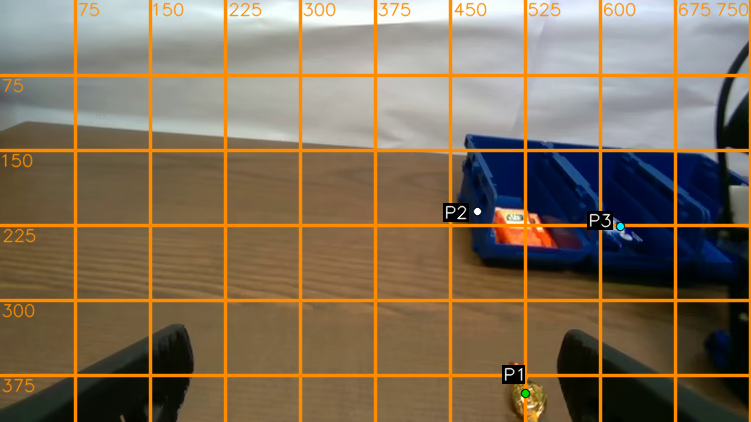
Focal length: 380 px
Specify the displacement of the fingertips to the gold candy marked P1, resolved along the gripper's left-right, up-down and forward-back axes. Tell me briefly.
Should be 0.098 meters right, 0.146 meters down and 0.107 meters forward.

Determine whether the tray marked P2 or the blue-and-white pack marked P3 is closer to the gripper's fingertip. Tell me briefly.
The tray, it's closer.

